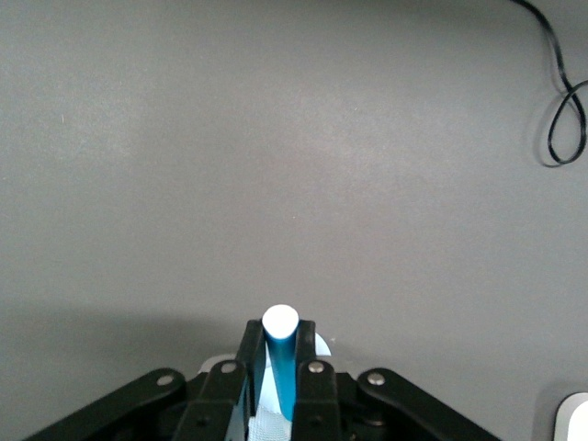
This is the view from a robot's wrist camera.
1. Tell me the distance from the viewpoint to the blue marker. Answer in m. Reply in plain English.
From the look of it, the blue marker is 0.155 metres from the camera.
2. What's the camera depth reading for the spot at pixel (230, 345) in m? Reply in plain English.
The distance from the camera to the spot at pixel (230, 345) comes out to 0.315 metres.
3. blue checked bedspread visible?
no
